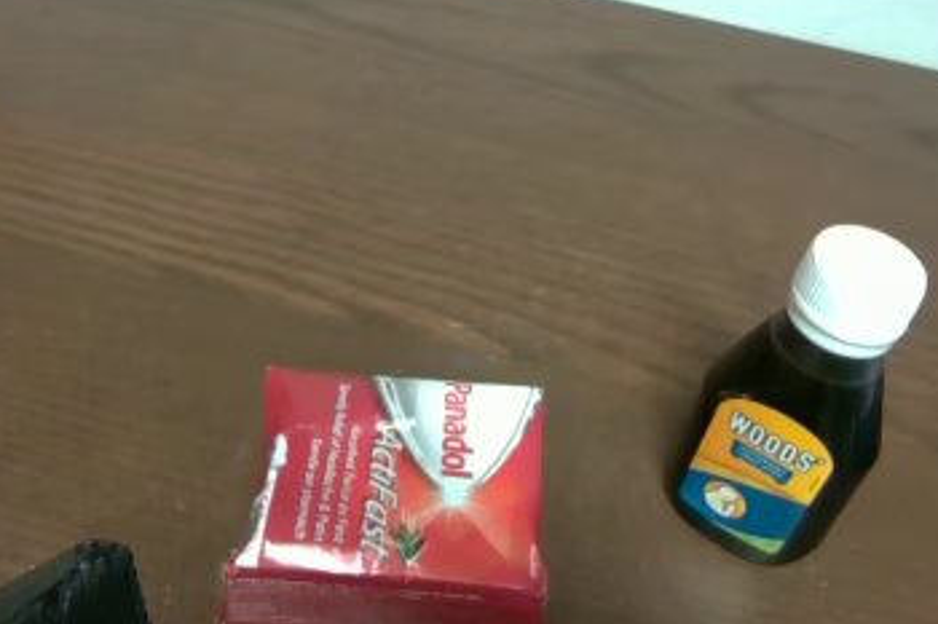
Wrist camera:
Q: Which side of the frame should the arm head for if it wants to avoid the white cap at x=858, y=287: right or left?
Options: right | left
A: left
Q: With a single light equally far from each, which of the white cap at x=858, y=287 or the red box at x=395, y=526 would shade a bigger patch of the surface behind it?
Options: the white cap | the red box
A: the red box
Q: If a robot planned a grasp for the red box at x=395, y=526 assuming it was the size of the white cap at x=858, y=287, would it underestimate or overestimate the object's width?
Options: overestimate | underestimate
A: underestimate
